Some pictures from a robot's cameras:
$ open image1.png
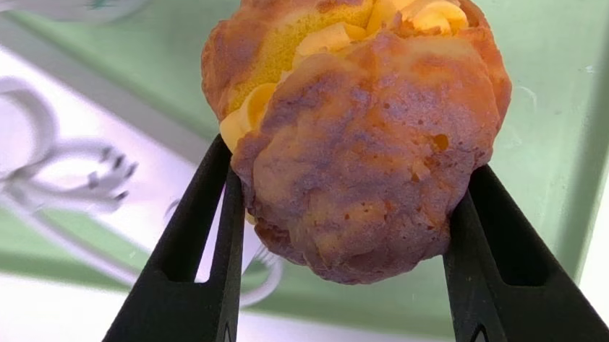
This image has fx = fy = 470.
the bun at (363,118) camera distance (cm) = 9.3
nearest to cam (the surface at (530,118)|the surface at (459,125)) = surface at (459,125)
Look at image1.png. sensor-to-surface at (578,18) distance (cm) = 17.8
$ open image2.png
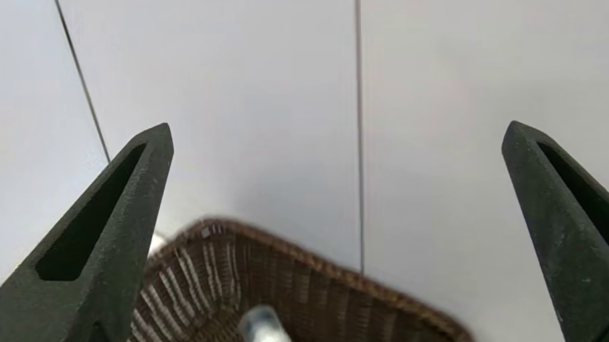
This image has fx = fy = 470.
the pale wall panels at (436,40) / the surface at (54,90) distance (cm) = 45.9
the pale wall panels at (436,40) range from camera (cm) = 27.4
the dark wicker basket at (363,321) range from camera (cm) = 41.8
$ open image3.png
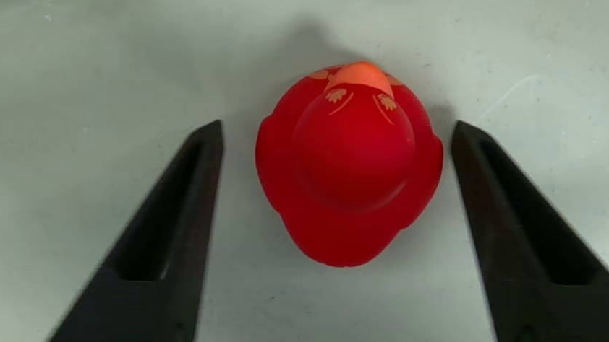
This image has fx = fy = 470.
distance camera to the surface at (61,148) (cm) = 14.3
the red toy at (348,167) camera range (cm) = 9.5
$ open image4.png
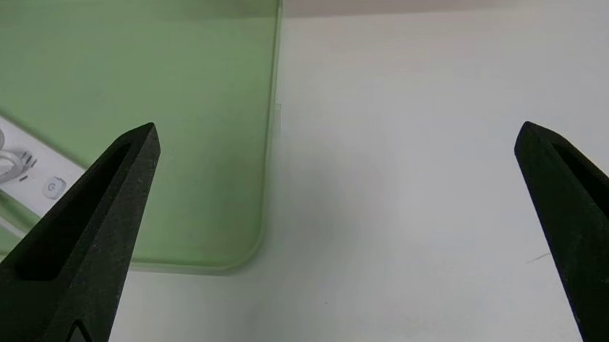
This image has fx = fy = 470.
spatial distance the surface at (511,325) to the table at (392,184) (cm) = 12.5
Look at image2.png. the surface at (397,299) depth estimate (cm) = 39.2
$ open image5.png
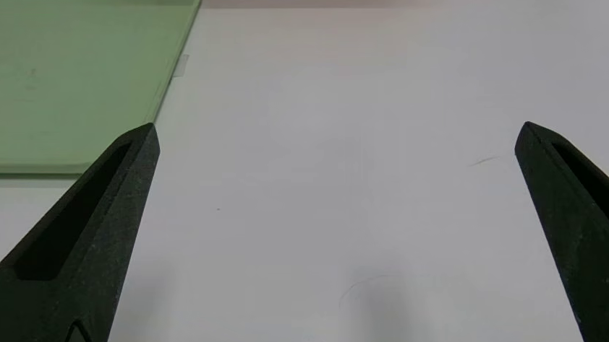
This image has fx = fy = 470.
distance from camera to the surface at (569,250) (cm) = 9.4
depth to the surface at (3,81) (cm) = 32.3
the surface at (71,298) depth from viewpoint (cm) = 7.2
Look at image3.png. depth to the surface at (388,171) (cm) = 9.5
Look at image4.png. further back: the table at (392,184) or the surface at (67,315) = table at (392,184)
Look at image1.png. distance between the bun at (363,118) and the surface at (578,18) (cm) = 13.5
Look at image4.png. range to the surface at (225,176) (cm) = 37.9
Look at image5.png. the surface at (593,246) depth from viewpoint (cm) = 8.6
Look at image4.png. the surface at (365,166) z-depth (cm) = 36.7
